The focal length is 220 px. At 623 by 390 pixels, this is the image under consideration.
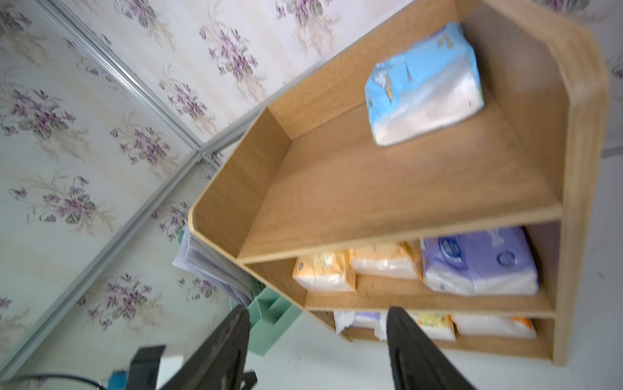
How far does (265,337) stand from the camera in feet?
1.738

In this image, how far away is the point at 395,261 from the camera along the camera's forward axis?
28.0 cm

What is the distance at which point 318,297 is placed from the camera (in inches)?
14.17

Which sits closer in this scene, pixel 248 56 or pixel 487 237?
pixel 487 237

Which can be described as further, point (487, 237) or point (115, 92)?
point (115, 92)

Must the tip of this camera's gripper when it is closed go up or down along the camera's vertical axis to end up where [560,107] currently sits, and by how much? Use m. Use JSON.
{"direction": "up", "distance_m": 0.089}

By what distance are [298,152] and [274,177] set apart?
59mm

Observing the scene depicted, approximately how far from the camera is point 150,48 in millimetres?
560

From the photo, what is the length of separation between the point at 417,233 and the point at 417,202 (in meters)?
0.026

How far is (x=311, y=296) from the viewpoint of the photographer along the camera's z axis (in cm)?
36.9

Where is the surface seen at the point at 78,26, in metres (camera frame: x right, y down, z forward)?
(-0.581, -0.387, 0.543)

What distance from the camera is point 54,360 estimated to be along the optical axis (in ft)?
1.483

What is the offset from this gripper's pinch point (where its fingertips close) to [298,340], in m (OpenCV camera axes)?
(-0.033, 0.270, 0.421)

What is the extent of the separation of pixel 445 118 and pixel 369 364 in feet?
1.360

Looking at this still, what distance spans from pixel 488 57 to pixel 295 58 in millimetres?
395

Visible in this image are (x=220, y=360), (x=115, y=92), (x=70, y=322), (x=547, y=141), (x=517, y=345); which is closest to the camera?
(x=220, y=360)

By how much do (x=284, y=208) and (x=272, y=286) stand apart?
0.119 metres

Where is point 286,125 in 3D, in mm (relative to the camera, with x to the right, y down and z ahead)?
(-50, -123, 421)

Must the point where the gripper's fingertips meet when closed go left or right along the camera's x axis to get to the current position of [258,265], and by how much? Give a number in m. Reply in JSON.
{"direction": "left", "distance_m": 0.076}

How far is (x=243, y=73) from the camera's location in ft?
1.771

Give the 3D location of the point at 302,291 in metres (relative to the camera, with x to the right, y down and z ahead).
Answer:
(-0.016, 0.153, 0.368)

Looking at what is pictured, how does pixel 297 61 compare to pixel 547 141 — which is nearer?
pixel 547 141

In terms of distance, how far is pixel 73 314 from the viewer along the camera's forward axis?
483mm

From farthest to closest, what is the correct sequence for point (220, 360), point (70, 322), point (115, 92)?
point (115, 92), point (70, 322), point (220, 360)

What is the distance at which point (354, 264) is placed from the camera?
0.320 m

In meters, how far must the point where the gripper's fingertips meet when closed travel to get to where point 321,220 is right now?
0.139

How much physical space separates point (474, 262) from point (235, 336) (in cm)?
24.0
